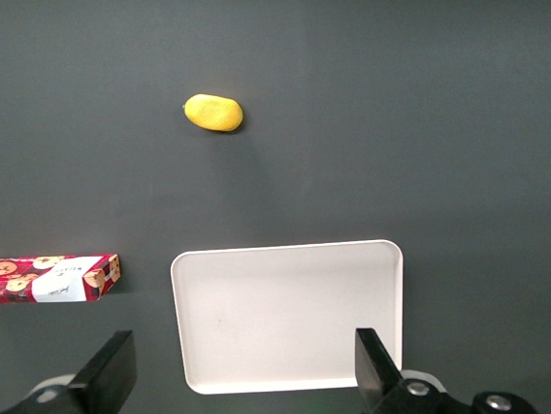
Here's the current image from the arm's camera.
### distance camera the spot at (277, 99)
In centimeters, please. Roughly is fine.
58 cm

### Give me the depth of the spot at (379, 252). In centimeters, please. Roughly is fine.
62 cm

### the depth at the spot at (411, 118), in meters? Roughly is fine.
0.58 m

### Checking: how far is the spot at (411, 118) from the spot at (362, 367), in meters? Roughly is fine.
0.52 m

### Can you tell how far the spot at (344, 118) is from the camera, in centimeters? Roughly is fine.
58 cm

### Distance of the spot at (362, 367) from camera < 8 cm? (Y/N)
N

